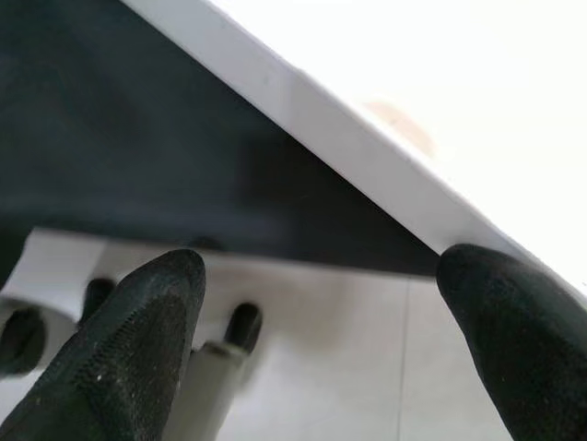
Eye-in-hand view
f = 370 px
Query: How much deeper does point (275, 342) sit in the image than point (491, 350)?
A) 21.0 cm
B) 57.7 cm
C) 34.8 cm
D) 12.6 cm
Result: B
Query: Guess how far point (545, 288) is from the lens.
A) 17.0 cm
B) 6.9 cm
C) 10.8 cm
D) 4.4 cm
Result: B
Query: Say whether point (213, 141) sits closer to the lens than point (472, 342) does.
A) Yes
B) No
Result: B
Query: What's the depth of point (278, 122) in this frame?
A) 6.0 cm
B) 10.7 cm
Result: B
